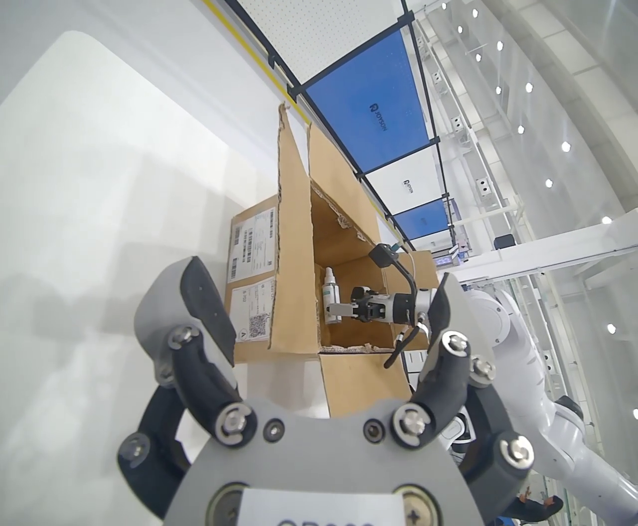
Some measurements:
Input: How much distance separates the camera from the spot at pixel (x=339, y=289), in centimetres? Answer in JSON.
Output: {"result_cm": 60}
Input: What distance is the floor seen at (x=99, y=219) from the camera at, in centimetres? Answer in JSON.
Output: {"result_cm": 24}
Input: Ranking the spot at pixel (x=411, y=84) and the spot at pixel (x=530, y=41) by distance from the camera, which comes out farther? Answer in JSON.
Output: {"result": "spot at pixel (x=530, y=41)"}
Input: Need depth of the spot at pixel (x=574, y=223) from the camera. Answer in centimetres. Answer in JSON.
Output: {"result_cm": 464}
Input: Let me know the depth of the spot at pixel (x=554, y=77). Answer in centimetres. Answer in JSON.
Output: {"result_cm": 411}
Input: Figure out whether the spot at pixel (x=567, y=117) or the spot at pixel (x=169, y=23) is nearer the camera. Answer in JSON.
Output: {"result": "spot at pixel (x=169, y=23)"}
